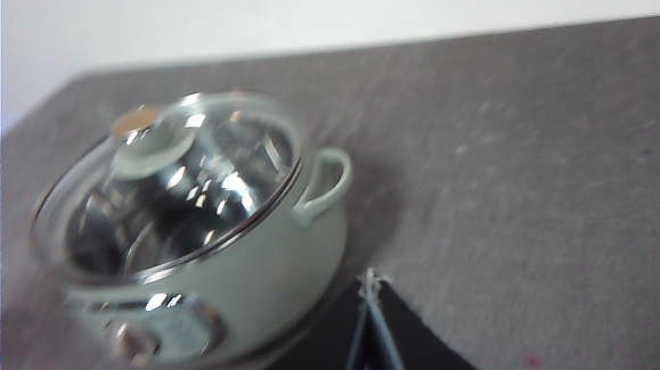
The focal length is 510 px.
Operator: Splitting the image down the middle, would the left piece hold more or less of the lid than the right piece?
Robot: More.
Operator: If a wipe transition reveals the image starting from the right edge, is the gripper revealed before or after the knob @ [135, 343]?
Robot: Before.
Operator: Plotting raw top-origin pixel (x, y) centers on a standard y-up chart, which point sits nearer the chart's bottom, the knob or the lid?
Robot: The lid.
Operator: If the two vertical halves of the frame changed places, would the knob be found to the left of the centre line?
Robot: No.
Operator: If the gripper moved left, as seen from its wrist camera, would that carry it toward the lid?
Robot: Yes.
